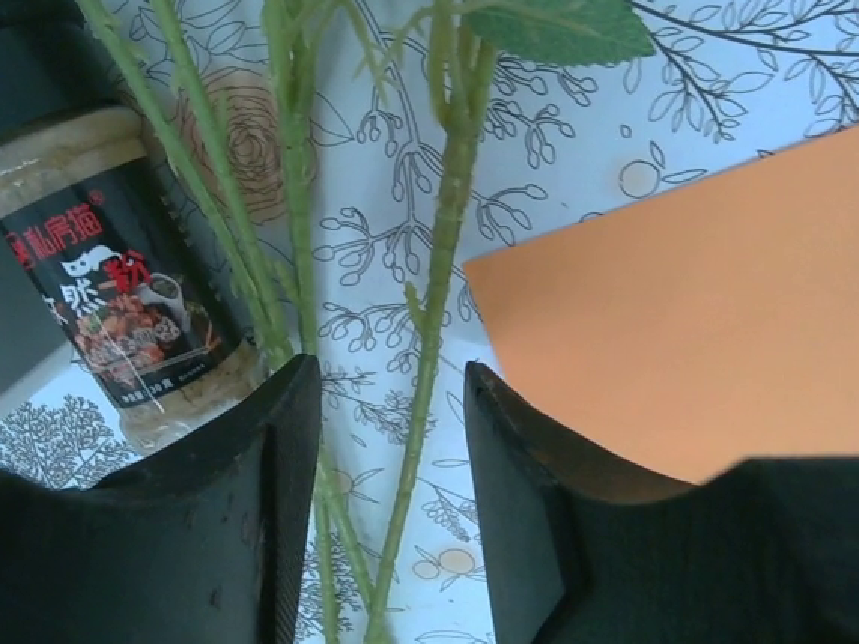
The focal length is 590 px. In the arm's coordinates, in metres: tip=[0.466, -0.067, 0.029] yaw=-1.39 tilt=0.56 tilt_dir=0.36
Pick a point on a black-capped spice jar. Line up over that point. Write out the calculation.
Black-capped spice jar: at (91, 220)
Spot straight below the gripper: (397, 346)
Gap right in the picture: about -0.061 m
Gap up in the picture: about 0.042 m
Picture right, in the arm's axes = (cos(yaw), sin(yaw)) = (cos(-1.39), sin(-1.39)) = (0.180, -0.984)
Picture up, in the arm's axes = (-sin(yaw), cos(yaw)) = (0.984, 0.180)
Move = gap right * picture right + gap up * picture up = -0.061 * (0.180, -0.984) + 0.042 * (0.984, 0.180) = (0.030, 0.068) m
Target = tip + move = (0.466, -0.067) + (0.030, 0.068) = (0.496, 0.001) m
Length of the move = sqrt(0.030^2 + 0.068^2) = 0.074 m
Lined up before the move (within 0.02 m)? 0.074 >= 0.02, so no
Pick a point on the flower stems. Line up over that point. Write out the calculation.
Flower stems: at (440, 295)
Spot straight below the gripper: (397, 346)
Gap right in the picture: about 0.012 m
Gap up in the picture: about 0.016 m
Picture right, in the arm's axes = (cos(yaw), sin(yaw)) = (cos(-1.39), sin(-1.39)) = (0.180, -0.984)
Picture up, in the arm's axes = (-sin(yaw), cos(yaw)) = (0.984, 0.180)
Move = gap right * picture right + gap up * picture up = 0.012 * (0.180, -0.984) + 0.016 * (0.984, 0.180) = (0.018, -0.009) m
Target = tip + move = (0.466, -0.067) + (0.018, -0.009) = (0.484, -0.076) m
Length of the move = sqrt(0.018^2 + (-0.009)^2) = 0.02012 m
Lined up before the move (within 0.02 m)? 0.02012 >= 0.02, so no
